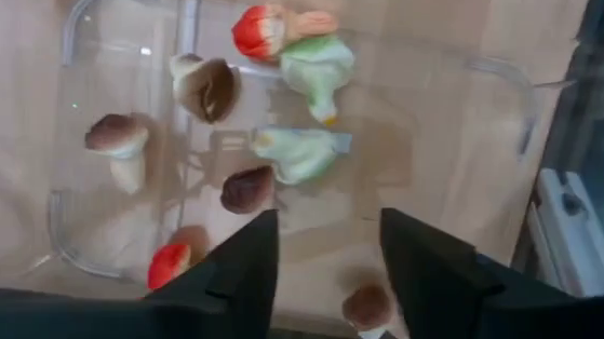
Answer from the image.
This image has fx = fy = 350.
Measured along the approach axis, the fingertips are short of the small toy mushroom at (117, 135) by five centimetres.
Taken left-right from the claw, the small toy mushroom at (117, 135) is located nine centimetres to the left.
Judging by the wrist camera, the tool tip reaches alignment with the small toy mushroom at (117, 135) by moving up.
